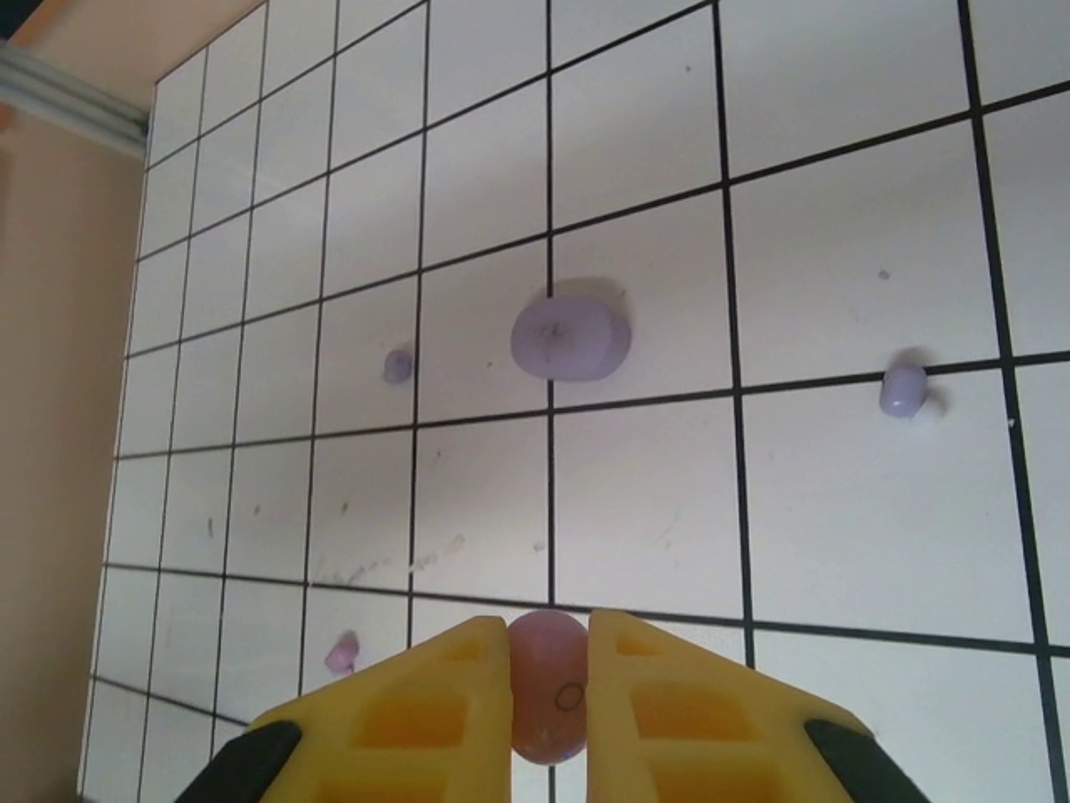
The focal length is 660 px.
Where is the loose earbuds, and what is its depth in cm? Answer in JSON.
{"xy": [903, 390], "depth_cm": 24.6}
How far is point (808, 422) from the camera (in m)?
0.275
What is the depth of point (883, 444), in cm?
25.8
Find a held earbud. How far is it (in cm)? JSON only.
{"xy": [547, 678], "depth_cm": 8.7}
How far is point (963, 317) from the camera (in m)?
0.248
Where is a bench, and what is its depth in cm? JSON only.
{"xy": [836, 219], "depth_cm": 27.9}
